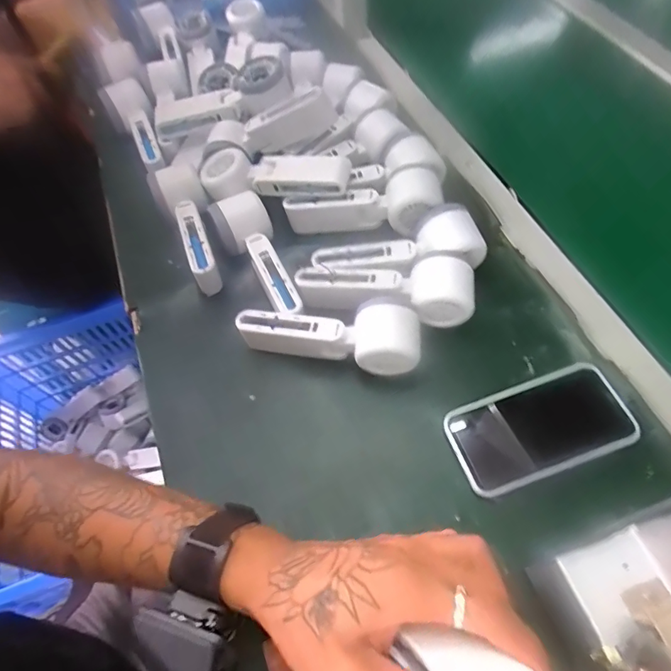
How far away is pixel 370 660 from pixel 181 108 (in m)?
0.555

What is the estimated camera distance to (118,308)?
2.804 feet

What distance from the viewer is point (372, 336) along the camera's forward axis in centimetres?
40.1

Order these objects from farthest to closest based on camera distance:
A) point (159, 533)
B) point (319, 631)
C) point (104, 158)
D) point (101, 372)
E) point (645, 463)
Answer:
point (101, 372), point (104, 158), point (645, 463), point (159, 533), point (319, 631)

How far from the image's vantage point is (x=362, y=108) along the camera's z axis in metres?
0.550

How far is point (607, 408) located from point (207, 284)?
1.255ft

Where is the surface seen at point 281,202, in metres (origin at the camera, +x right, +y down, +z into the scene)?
(-0.058, -0.142, 0.499)

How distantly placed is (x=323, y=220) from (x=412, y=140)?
13.4cm

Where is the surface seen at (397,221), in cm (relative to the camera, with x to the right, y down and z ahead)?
(6.4, -11.7, 48.1)

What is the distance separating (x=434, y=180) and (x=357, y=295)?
0.561ft

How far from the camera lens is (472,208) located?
515 mm

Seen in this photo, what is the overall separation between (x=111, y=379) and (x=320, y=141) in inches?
28.49

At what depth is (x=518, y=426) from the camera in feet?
1.292

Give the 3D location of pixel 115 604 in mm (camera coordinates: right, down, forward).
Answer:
(-224, 274, 477)

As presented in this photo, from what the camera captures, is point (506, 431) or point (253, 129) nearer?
point (506, 431)

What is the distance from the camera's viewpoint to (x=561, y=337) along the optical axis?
17.23 inches

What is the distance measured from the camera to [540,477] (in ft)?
1.237

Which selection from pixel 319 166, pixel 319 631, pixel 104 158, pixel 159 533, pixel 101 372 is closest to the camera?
pixel 319 631

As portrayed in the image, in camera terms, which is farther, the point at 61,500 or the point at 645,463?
the point at 645,463

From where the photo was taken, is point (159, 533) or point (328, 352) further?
point (328, 352)

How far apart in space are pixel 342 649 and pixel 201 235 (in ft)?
1.254

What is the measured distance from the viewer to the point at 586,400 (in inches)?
15.54

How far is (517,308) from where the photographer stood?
1.493ft
